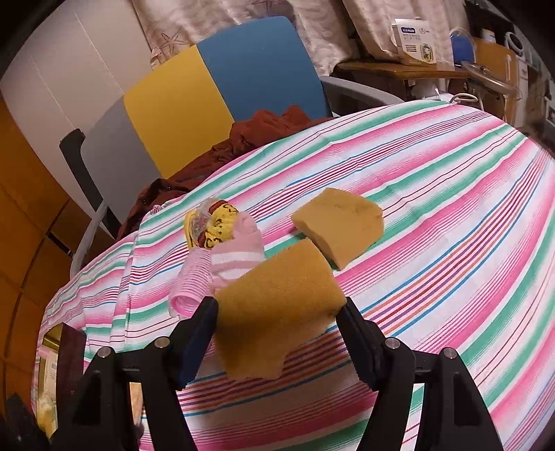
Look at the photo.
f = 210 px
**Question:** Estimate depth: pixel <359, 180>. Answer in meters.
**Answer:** roughly 0.231 m

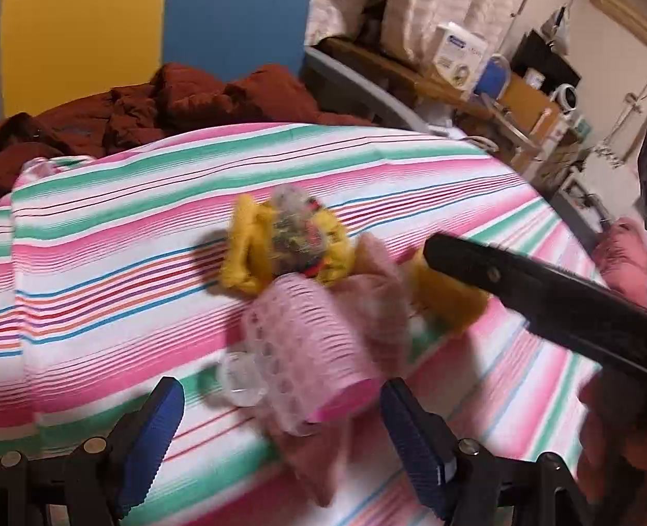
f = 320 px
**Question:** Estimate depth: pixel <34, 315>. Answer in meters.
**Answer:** roughly 0.114 m

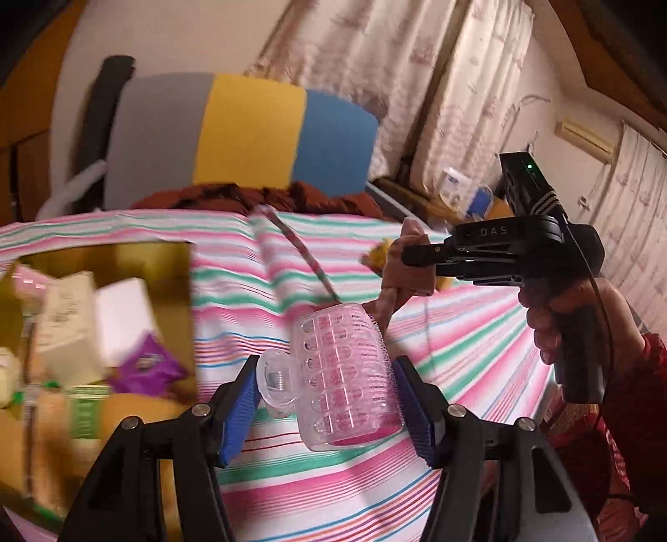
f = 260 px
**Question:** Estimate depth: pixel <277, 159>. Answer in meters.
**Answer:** roughly 0.877 m

